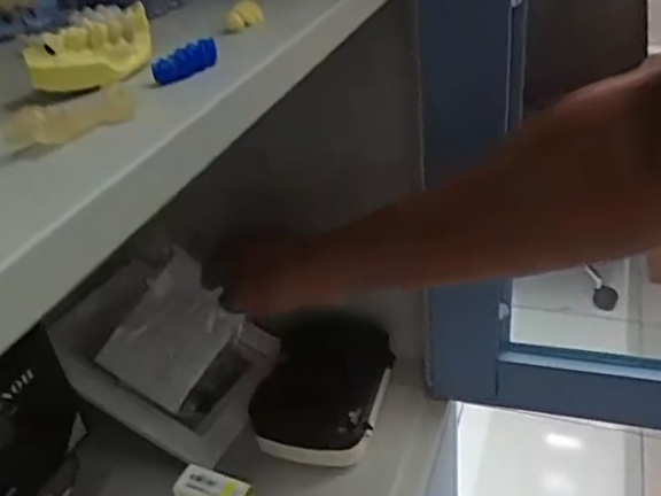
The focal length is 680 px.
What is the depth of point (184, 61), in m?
0.28
